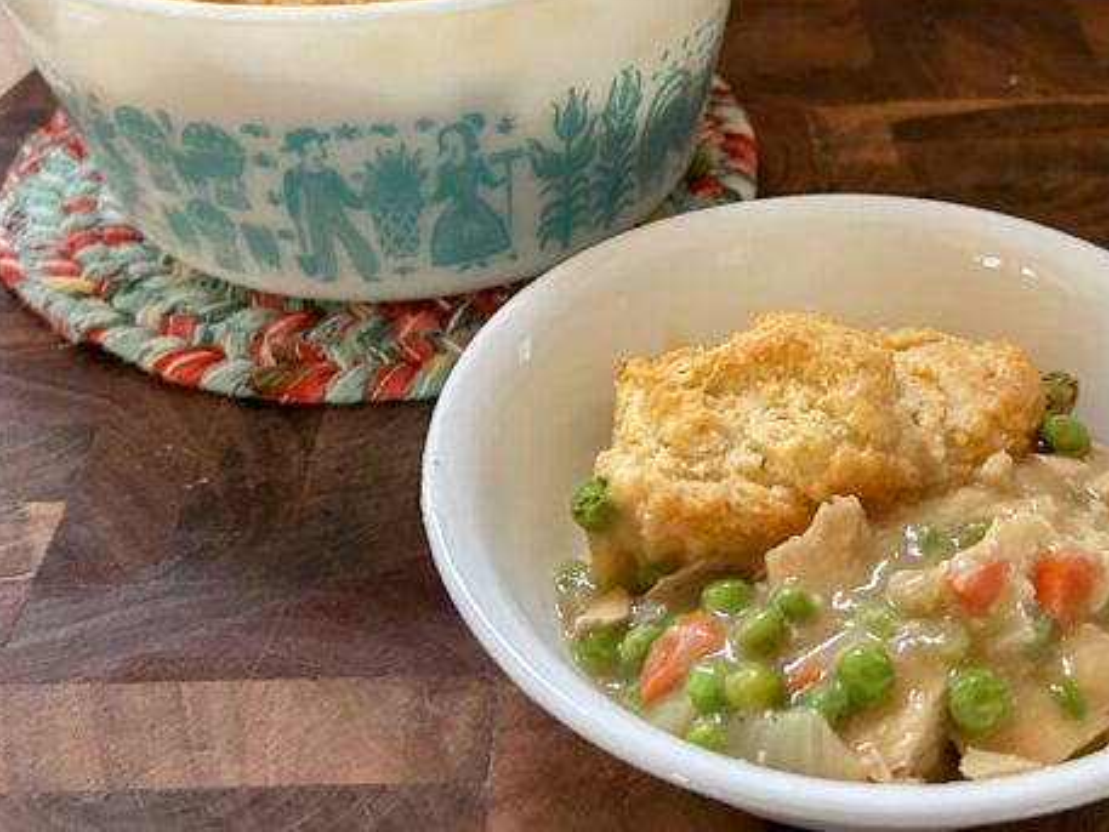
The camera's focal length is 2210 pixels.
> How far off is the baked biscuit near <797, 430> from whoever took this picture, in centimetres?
Roughly 41.8 centimetres from the viewpoint.
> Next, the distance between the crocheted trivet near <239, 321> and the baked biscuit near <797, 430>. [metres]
About 0.148 metres.
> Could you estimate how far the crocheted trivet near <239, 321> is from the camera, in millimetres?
That's 497 millimetres.
